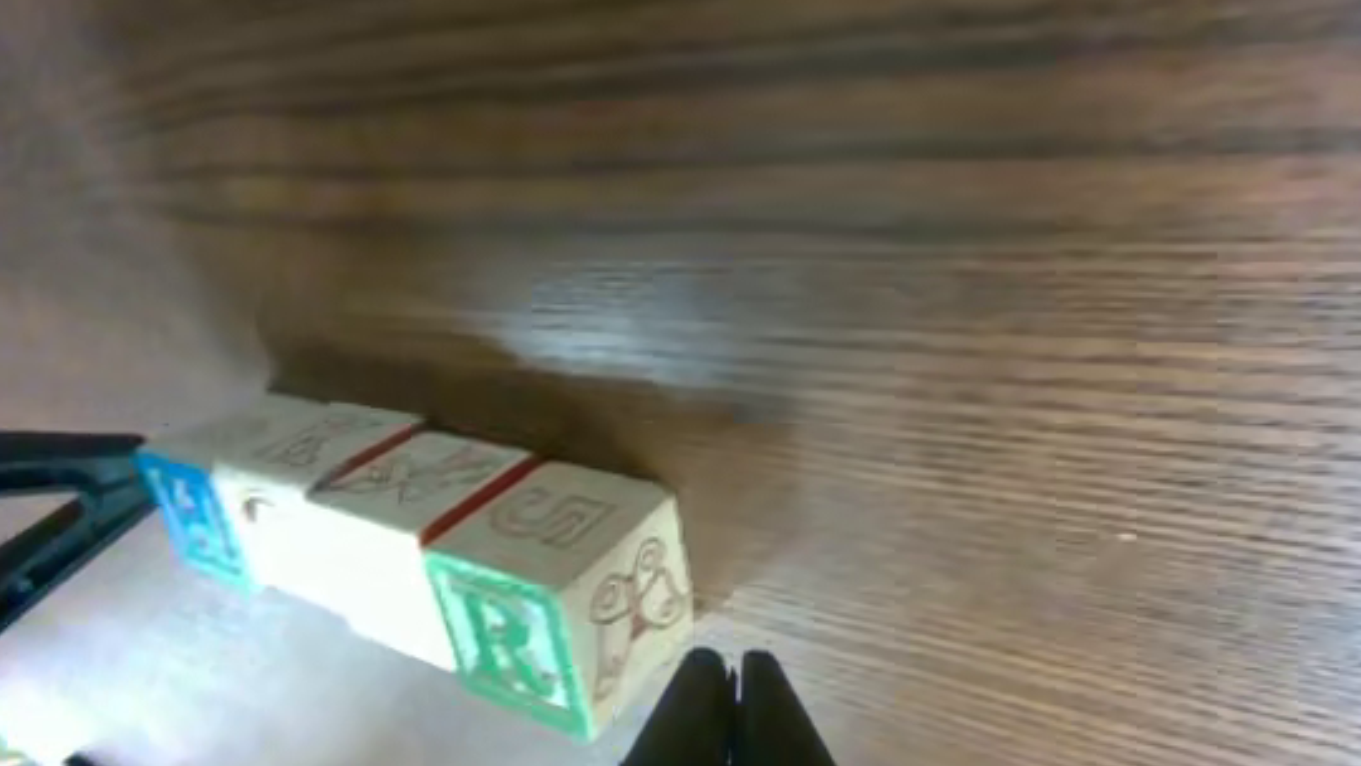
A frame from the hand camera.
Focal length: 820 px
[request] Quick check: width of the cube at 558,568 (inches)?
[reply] 1.7 inches
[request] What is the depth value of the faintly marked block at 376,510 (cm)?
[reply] 13.6 centimetres
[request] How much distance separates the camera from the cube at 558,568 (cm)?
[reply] 12.1 centimetres
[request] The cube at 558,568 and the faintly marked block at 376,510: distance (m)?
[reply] 0.037 metres
